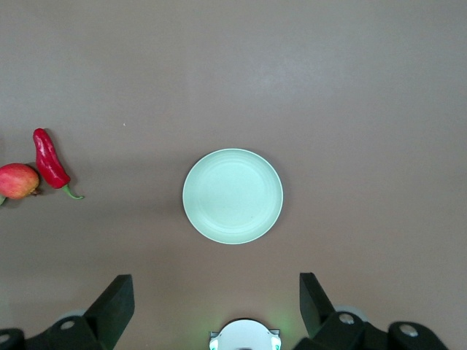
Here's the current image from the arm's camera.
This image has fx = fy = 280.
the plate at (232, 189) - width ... 226 millimeters
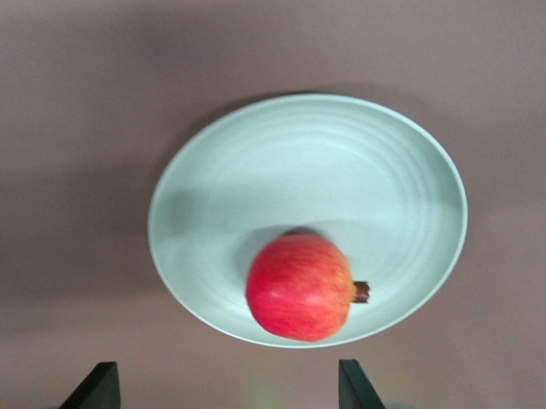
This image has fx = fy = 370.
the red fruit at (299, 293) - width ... 71 millimeters
